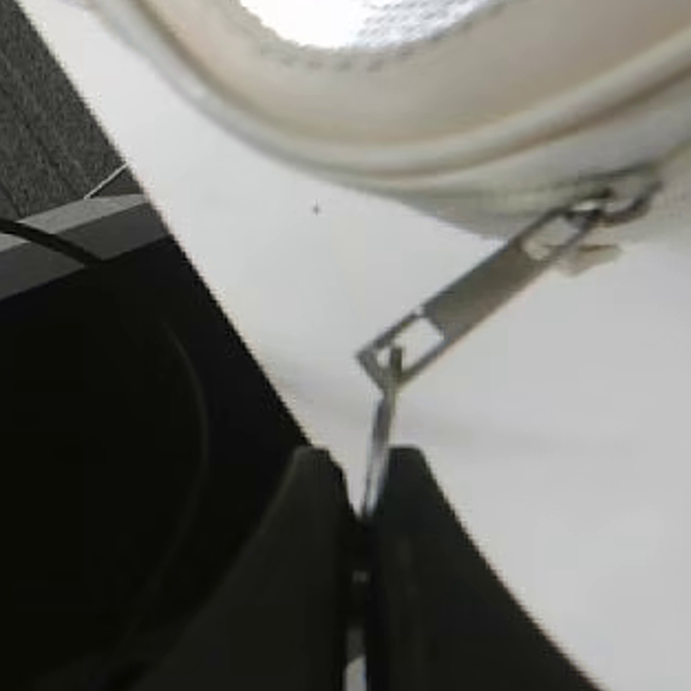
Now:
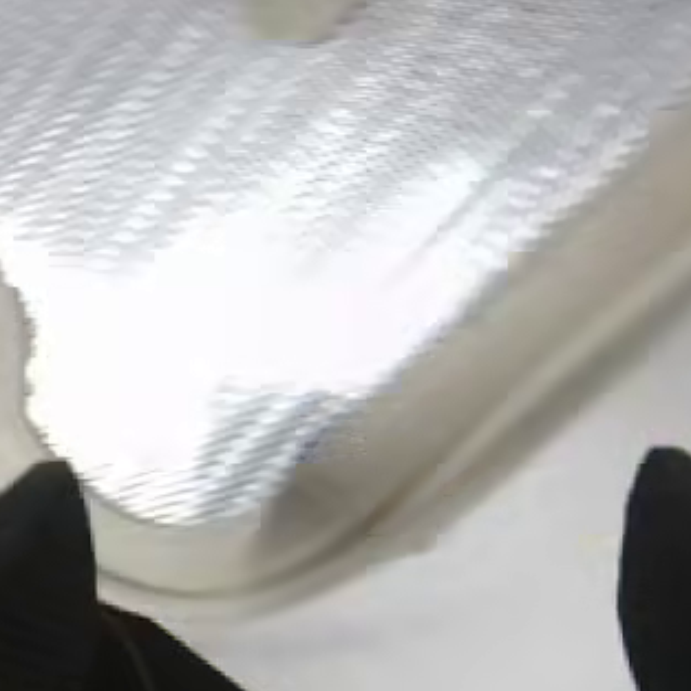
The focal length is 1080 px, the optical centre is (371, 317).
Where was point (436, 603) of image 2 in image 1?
[527, 432]
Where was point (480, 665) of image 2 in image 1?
[549, 512]
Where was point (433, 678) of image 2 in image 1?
[495, 508]
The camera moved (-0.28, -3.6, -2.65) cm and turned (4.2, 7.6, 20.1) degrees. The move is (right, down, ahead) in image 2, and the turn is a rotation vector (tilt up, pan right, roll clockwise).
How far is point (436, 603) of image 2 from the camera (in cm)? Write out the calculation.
Same point in image 1: (527, 432)
Lens distortion: small
With the camera's turn undone = (527, 432) rotated by (-4.2, -7.6, -20.1) degrees = (430, 473)
Parallax in y = 473 - 603 = -130 px
Pixels from centre = 473 - 317 = 156 px
Depth = (focal length * move down - pixels from centre * move ahead) / parallax = (1080 * (-3.6) - 156 * (-2.65)) / (-130) = (-3888 - (-413.4)) / (-130) = -3474.6 / (-130) = 26.7 cm
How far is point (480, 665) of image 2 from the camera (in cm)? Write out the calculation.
Same point in image 1: (549, 512)
Lens distortion: small
With the camera's turn undone = (549, 512) rotated by (-4.2, -7.6, -20.1) degrees = (478, 541)
Parallax in y = 541 - 665 = -124 px
Pixels from centre = 541 - 317 = 224 px
Depth = (focal length * move down - pixels from centre * move ahead) / parallax = (1080 * (-3.6) - 224 * (-2.65)) / (-124) = (-3888 - (-593.6)) / (-124) = -3294.4 / (-124) = 26.6 cm
